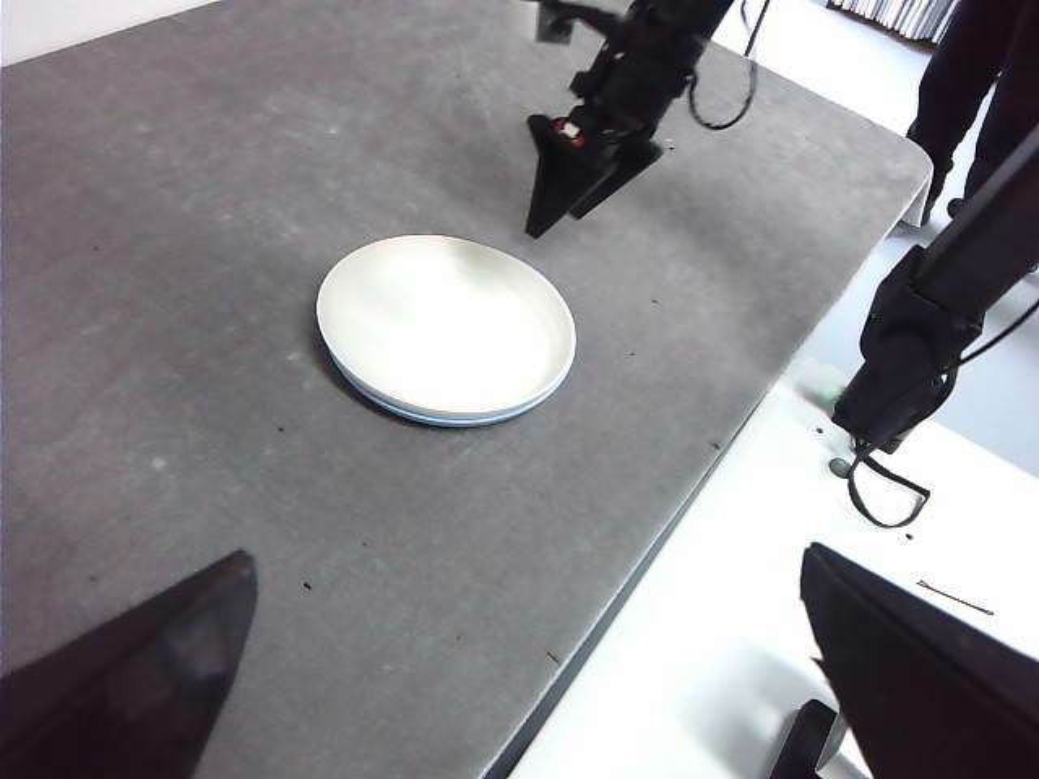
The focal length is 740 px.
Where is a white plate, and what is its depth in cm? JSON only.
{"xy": [445, 328], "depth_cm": 60.3}
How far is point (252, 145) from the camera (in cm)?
72.2
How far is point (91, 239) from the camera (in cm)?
61.1
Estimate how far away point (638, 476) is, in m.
0.56
